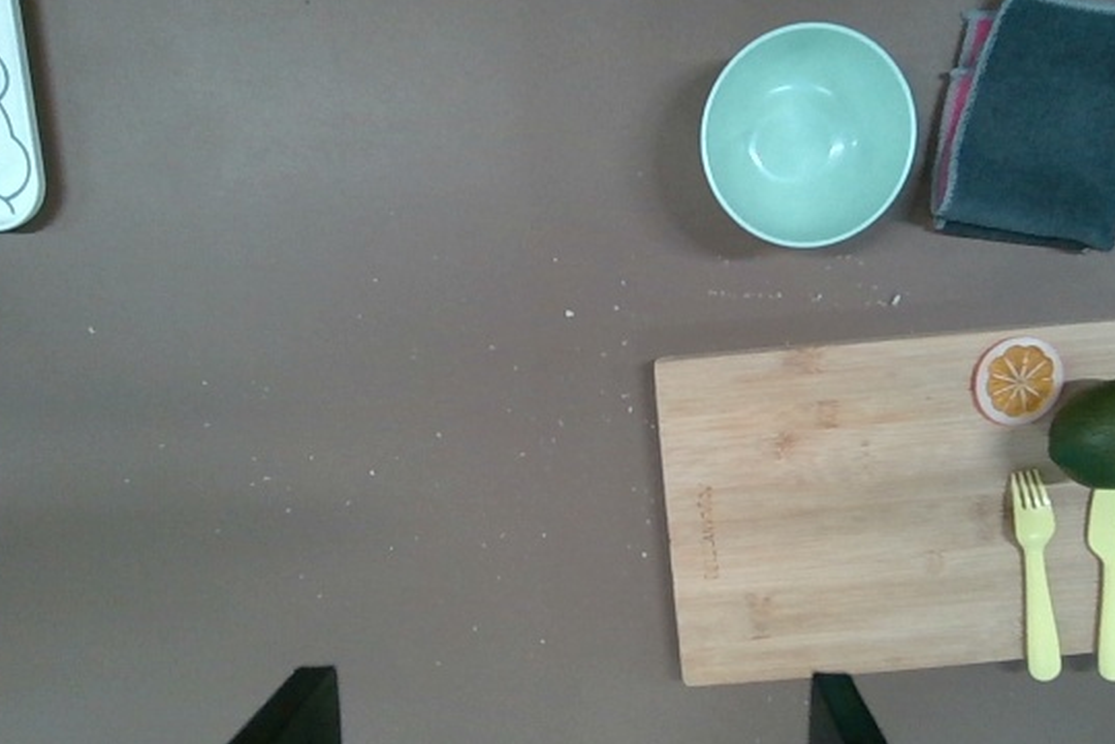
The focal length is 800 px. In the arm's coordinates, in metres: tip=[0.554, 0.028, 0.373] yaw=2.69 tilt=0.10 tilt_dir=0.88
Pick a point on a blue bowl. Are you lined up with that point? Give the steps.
Blue bowl: at (806, 139)
Spot straight below the gripper: (626, 369)
Gap right in the picture ≈ 0.111 m
Gap up in the picture ≈ 0.144 m
Picture right, in the arm's axes = (cos(yaw), sin(yaw)) = (cos(2.69), sin(2.69)) = (-0.900, 0.436)
Picture up, in the arm's axes = (-sin(yaw), cos(yaw)) = (-0.436, -0.900)
Move = gap right × picture right + gap up × picture up = 0.111 × (-0.900, 0.436) + 0.144 × (-0.436, -0.900) = (-0.163, -0.081) m
New position = tip + move = (0.554, 0.028) + (-0.163, -0.081) = (0.391, -0.053) m
Distance to move = √((-0.163)² + (-0.081)²) = 0.182 m
Lined up (within 0.02 m)? 0.182 ≥ 0.02, so no
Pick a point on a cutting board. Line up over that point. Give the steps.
Cutting board: at (833, 474)
Spot straight below the gripper: (626, 369)
Gap right in the picture ≈ 0.136 m
Gap up in the picture ≈ -0.068 m
Picture right, in the arm's axes = (cos(yaw), sin(yaw)) = (cos(2.69), sin(2.69)) = (-0.900, 0.436)
Picture up, in the arm's axes = (-sin(yaw), cos(yaw)) = (-0.436, -0.900)
Move = gap right × picture right + gap up × picture up = 0.136 × (-0.900, 0.436) + (-0.068) × (-0.436, -0.900) = (-0.093, 0.120) m
New position = tip + move = (0.554, 0.028) + (-0.093, 0.120) = (0.461, 0.148) m
Distance to move = √((-0.093)² + 0.120²) = 0.152 m
Lined up already (within 0.02 m)? 0.152 ≥ 0.02, so no
